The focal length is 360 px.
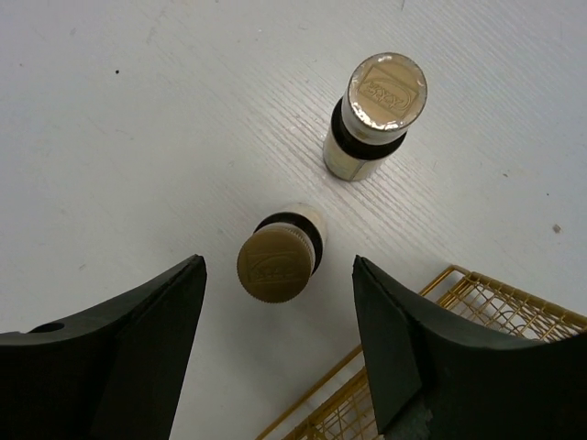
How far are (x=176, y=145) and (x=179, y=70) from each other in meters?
0.06

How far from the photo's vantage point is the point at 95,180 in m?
0.29

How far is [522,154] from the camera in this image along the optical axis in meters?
0.27

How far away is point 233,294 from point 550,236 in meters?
0.25

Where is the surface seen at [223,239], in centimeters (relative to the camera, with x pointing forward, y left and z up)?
(28.7, 5.6, -1.1)

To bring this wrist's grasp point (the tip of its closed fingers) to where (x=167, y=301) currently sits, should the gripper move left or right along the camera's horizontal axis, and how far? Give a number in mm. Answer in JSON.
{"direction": "left", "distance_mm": 31}

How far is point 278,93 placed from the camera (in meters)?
0.28

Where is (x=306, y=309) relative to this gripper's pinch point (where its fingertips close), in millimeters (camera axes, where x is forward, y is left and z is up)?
(135, -17, -50)

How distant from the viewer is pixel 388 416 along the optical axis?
0.10m

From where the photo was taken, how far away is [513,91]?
263 mm

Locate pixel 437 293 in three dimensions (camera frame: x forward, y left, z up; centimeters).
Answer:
(27.6, -11.0, -5.3)

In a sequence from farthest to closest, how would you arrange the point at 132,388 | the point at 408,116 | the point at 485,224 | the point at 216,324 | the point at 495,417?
the point at 216,324 → the point at 485,224 → the point at 408,116 → the point at 132,388 → the point at 495,417

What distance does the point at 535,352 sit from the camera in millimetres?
42

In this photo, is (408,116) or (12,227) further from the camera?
(12,227)

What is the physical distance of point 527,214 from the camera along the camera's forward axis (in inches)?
10.53

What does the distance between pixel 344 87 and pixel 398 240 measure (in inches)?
4.88

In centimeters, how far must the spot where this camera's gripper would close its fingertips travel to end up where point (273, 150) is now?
15.0

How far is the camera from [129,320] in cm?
8.3

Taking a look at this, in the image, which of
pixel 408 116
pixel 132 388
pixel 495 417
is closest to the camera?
pixel 495 417

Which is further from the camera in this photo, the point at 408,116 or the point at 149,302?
the point at 408,116

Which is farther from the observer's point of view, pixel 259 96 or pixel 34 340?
pixel 259 96

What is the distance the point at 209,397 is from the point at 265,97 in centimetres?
24.7

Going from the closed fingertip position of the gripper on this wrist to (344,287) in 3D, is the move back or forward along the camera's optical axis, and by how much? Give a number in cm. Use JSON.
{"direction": "forward", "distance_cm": 13.2}

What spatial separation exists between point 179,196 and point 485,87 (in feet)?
0.81

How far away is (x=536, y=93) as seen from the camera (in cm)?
26.2

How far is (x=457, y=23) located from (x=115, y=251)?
0.32 metres

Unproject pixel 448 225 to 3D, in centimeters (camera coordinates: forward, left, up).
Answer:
(27.3, -11.7, 0.0)
